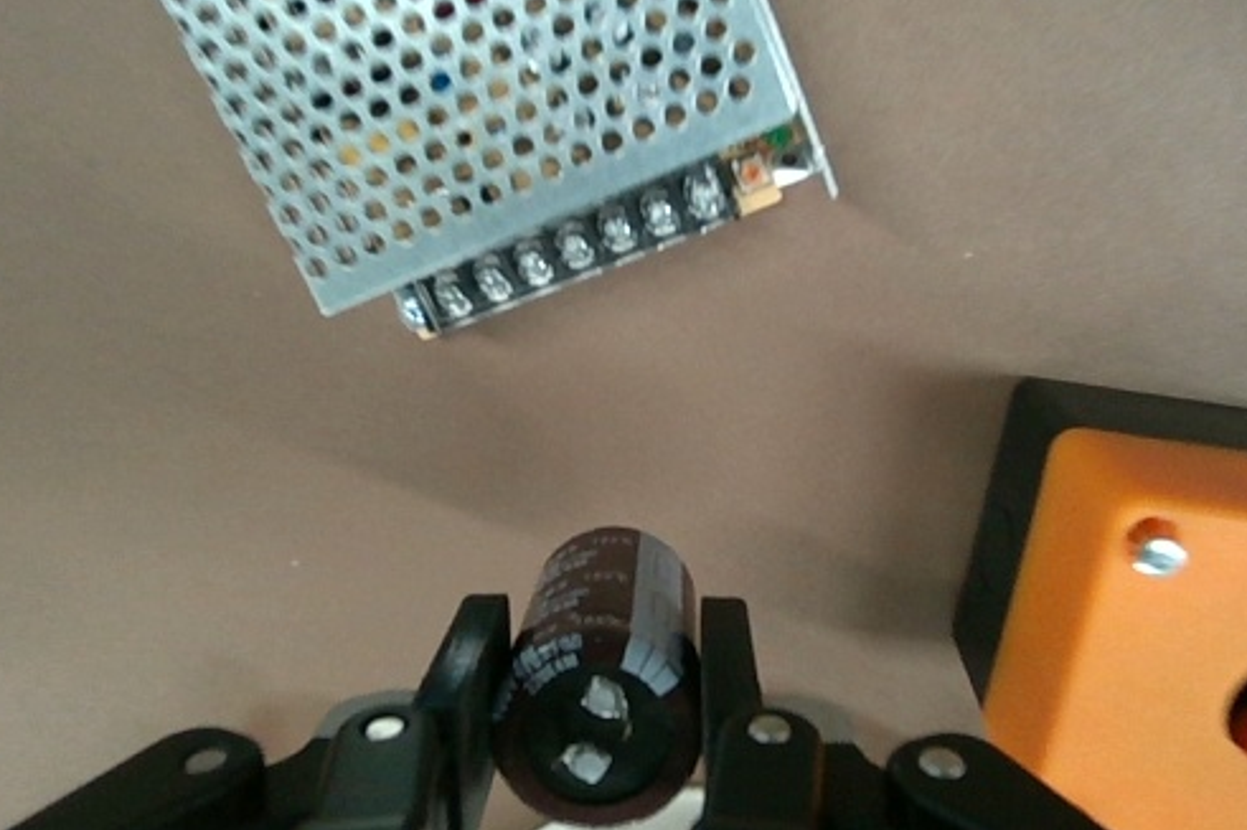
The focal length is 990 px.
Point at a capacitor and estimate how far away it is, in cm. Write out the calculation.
Pixel: (595, 727)
Endpoints: (509, 676), (697, 676)
Apparent span = 697 − 509 = 188 px
Real span ≈ 2.6 cm
Distance from the camera = focal length × real span ÷ apparent span = 990 × 2.6 ÷ 188 = 13.7 cm
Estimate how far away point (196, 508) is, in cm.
23.9
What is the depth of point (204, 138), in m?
0.215
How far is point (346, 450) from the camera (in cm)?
23.3
